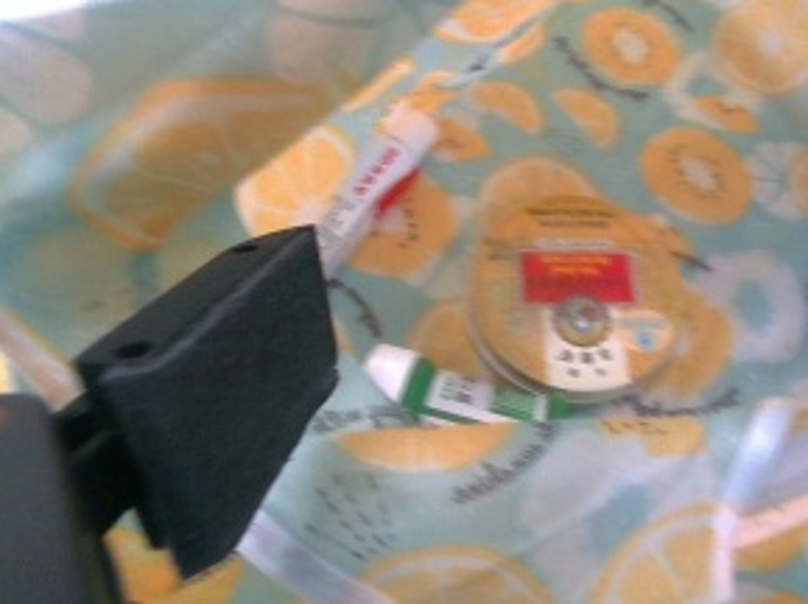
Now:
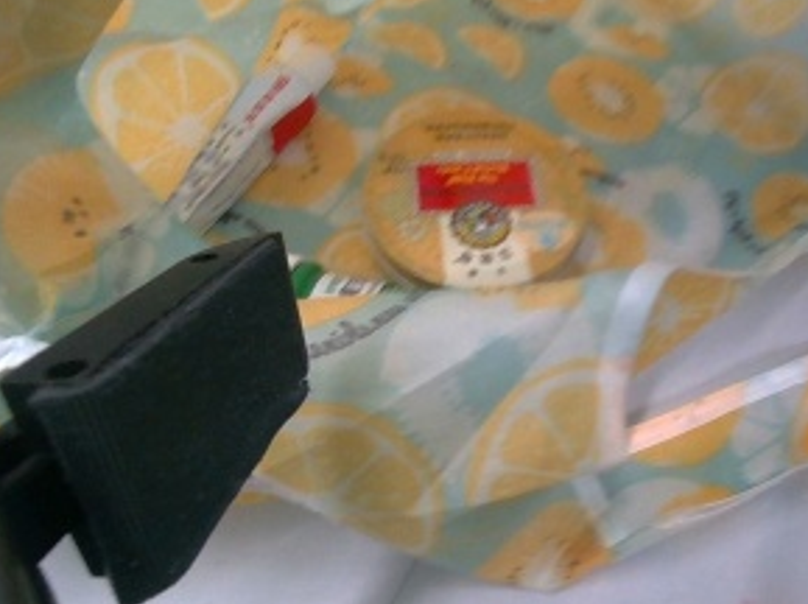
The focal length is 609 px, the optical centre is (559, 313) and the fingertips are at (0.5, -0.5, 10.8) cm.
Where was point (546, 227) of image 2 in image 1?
[644, 327]
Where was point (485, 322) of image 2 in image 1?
[615, 466]
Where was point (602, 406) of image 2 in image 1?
[715, 549]
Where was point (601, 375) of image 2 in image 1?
[718, 520]
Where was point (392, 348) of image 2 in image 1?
[532, 494]
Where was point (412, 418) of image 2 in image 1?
[543, 559]
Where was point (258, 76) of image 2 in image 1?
[369, 149]
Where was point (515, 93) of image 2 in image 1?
[608, 165]
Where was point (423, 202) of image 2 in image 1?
[527, 294]
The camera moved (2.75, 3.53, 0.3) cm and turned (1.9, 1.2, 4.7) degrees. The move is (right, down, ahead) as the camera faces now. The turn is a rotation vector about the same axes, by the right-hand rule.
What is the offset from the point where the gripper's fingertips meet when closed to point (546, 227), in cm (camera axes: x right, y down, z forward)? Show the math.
Match in image 1: (644, 327)
Lens distortion: small
Without the rotation = (644, 327) rotated by (-1.9, -1.2, -4.7) degrees = (633, 341)
Shift in y = 341 - 227 = 114 px
Pixels from centre = 341 - 313 = 28 px
Depth = (focal length * move down - pixels from centre * move ahead) / shift = (609 * 3.53 - 28 * 0.3) / 114 = (2149.77 - 8.4) / 114 = 2141.37 / 114 = 18.8 cm
Right of the camera = (x - centre x) * depth / focal length = (546 - 559) * 18.8 / 609 = -0.4 cm
Down from the camera = (y - centre y) * depth / focal length = (227 - 313) * 18.8 / 609 = -2.7 cm
From the fingertips = (right, down, depth) - fingertips = (-0.4, -2.7, 18.8) - (0.5, -0.5, 10.8) = (-0.9, -2.2, 8.0) cm
Between the fingers? no
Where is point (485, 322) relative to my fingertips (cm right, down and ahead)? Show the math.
Match in image 1: (615, 466)
Lens distortion: small
Without the rotation = (615, 466) rotated by (-1.9, -1.2, -4.7) degrees = (616, 483)
Shift in y = 483 - 322 = 161 px
Pixels from centre = 483 - 313 = 170 px
Depth = (focal length * move down - pixels from centre * move ahead) / shift = (609 * 3.53 - 170 * 0.3) / 161 = (2149.77 - 51) / 161 = 2098.77 / 161 = 13.0 cm
Right of the camera = (x - centre x) * depth / focal length = (485 - 559) * 13.0 / 609 = -1.6 cm
Down from the camera = (y - centre y) * depth / focal length = (322 - 313) * 13.0 / 609 = 0.2 cm
From the fingertips = (right, down, depth) - fingertips = (-1.6, 0.2, 13.0) - (0.5, -0.5, 10.8) = (-2.1, 0.7, 2.2) cm
Between the fingers? no
